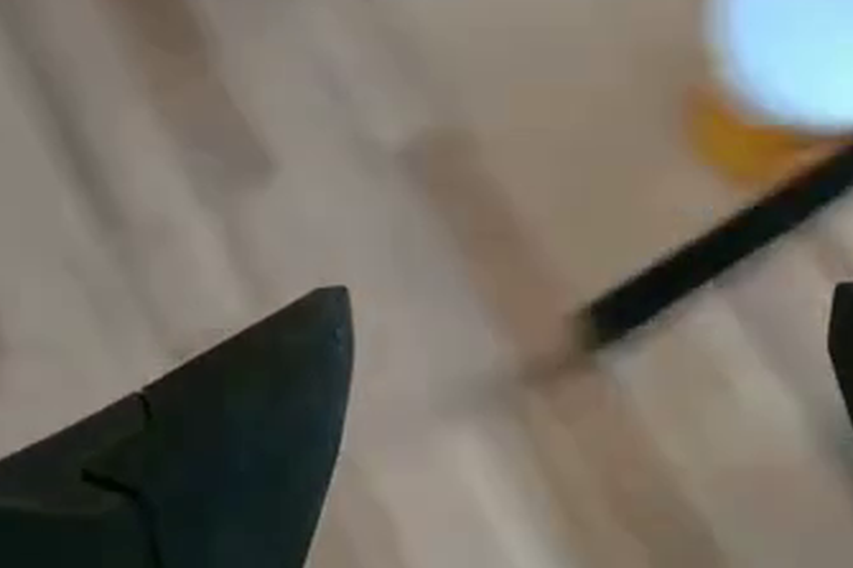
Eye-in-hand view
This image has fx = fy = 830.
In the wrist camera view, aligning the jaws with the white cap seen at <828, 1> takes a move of 5.1 cm to the right and 3.1 cm up.
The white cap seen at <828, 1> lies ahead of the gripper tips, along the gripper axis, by 7.2 cm.
